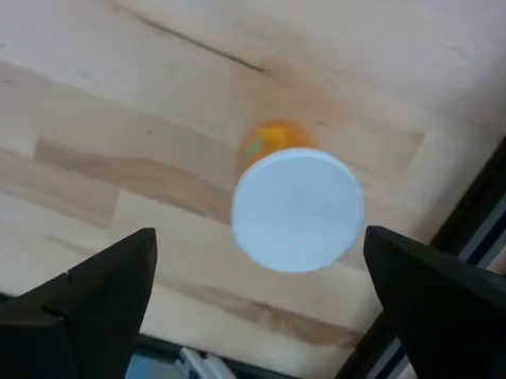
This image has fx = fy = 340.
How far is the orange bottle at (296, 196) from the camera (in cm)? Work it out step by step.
True size: about 4.1 cm
Opposite edges: (234, 189), (363, 205)
Apparent size = sqrt((363 - 234)^2 + (205 - 189)^2) = 130 px
Depth = focal length * true size / apparent size = 340 * 4.1 / 130 = 10.7 cm
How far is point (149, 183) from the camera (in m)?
0.183
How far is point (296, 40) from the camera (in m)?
0.153
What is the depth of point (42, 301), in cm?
6.1
